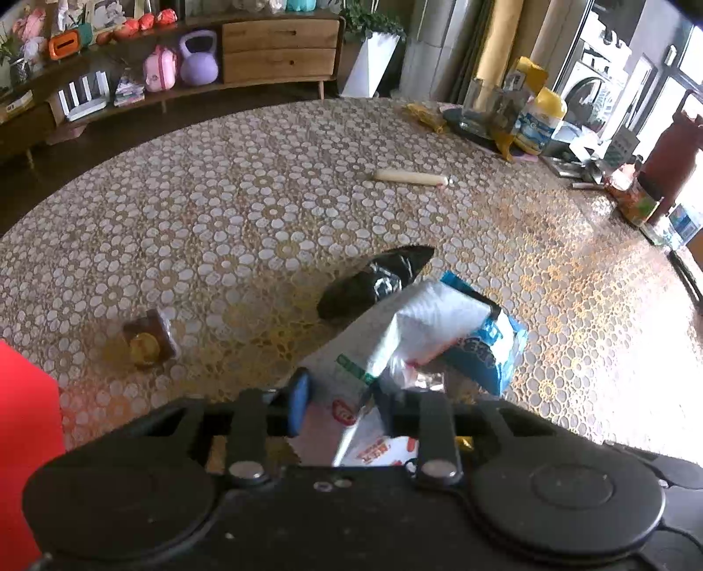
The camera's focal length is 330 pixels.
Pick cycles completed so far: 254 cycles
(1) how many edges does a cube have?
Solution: A cube has 12 edges.
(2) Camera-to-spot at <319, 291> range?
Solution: Seen from the camera, the spot at <319, 291> lies at a depth of 238mm.
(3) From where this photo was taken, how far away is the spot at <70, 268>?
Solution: In this image, the depth of the spot at <70, 268> is roughly 216mm.
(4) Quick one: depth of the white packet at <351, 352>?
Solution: The scene depth at the white packet at <351, 352> is 143mm.
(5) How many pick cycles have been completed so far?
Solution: 254 pick cycles have been completed so far.
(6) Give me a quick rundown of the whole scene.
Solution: A black gripper at the bottom of the view is over some crumpled packets, including a white one, a blue one and a shiny black one, with a small brown wrapped item off to the left. Further back there's a pale stick-like object and a cluster of clutter on the right side. Behind all that is a low wooden cabinet with a purple kettlebell and assorted items on it.
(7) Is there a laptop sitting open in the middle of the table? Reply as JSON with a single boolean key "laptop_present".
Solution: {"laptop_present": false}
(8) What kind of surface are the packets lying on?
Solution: a table with a floral-patterned cover
